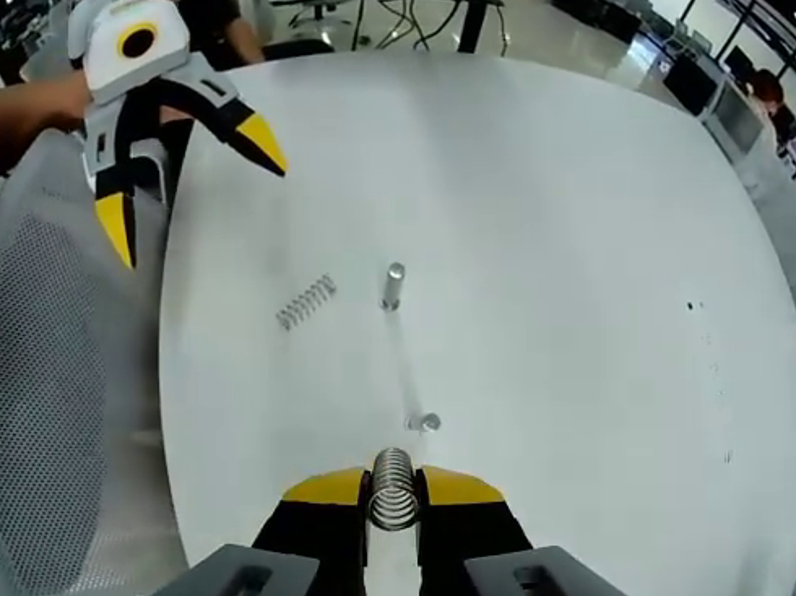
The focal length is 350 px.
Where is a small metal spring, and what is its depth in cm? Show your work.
Position in the image: (304, 306)
Endpoints: (280, 324), (332, 283)
Apparent span = √((332 − 280)² + (324 − 283)²) = 66 px
True span ≈ 5.4 cm
Depth = focal length × true span ÷ apparent span = 350 × 5.4 ÷ 66 = 28.6 cm
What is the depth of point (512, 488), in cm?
23.3
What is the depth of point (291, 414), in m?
0.245
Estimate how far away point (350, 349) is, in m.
0.264
